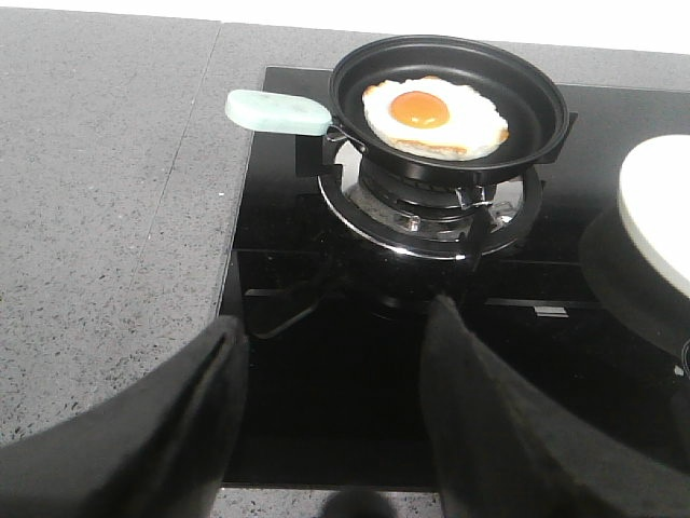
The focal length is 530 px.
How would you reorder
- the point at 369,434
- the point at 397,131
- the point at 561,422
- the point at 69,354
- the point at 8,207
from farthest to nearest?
the point at 8,207 → the point at 397,131 → the point at 69,354 → the point at 369,434 → the point at 561,422

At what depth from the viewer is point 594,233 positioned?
1.338ft

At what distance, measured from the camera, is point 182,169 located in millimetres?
432

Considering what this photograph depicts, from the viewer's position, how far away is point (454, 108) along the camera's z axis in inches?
14.84

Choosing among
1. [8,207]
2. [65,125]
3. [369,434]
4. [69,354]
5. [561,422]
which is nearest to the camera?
[561,422]

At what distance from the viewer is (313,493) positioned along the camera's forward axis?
266 mm

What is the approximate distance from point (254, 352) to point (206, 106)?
0.900 feet

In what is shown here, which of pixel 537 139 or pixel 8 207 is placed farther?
pixel 8 207

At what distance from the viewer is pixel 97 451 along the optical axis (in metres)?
0.07

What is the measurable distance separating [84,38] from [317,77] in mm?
257

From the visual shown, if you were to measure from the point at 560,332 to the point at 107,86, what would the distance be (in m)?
0.45

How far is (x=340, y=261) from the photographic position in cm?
37.2

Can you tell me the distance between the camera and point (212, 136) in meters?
0.47

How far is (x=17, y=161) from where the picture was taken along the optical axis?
426mm

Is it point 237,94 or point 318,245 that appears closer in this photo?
point 237,94

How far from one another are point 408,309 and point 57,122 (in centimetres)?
34.9

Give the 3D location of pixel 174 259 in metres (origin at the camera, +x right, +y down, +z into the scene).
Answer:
(-0.119, 0.017, 0.367)

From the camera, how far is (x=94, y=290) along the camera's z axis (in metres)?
0.34

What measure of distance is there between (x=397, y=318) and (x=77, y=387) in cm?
19.1

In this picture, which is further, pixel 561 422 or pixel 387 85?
pixel 387 85

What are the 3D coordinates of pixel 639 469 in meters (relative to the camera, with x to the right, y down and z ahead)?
(0.037, 0.030, 0.067)

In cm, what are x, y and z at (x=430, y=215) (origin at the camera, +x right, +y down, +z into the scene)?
(6.2, -1.4, 38.5)

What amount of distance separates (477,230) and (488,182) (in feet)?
0.12
